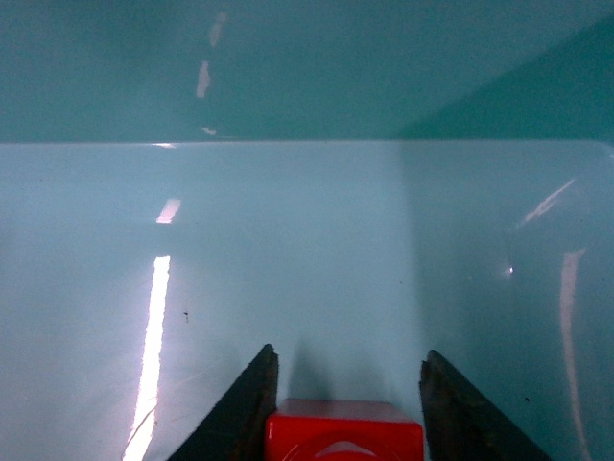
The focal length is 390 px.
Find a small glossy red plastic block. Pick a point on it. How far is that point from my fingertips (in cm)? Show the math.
Where the fingertips would meet: at (344, 326), depth ≈ 10.1 cm
Small glossy red plastic block: at (305, 429), depth ≈ 7.8 cm
Ahead = object depth − fingertip depth = 7.8 − 10.1 = -2.3 cm
Right of the fingertips ≈ -1.0 cm
Down from the fingertips ≈ 1.6 cm
Straight-line distance = √(ahead² + right² + down²) = √((-2.3)² + (-1.0)² + 1.6²) = 3.0 cm
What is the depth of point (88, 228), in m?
0.13
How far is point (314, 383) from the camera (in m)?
0.11
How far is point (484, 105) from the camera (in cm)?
11.5
